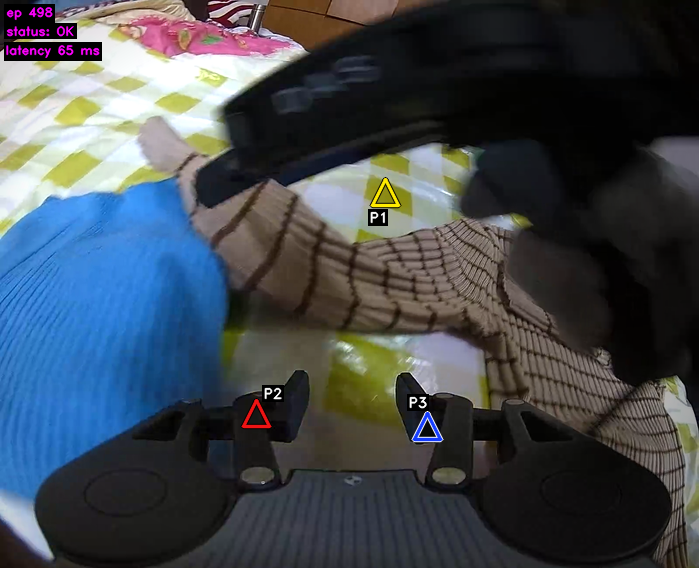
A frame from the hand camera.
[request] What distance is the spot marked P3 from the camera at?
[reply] 9.9 centimetres
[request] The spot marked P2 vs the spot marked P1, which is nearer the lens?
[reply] the spot marked P2
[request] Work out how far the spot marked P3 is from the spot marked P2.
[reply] 5.4 centimetres
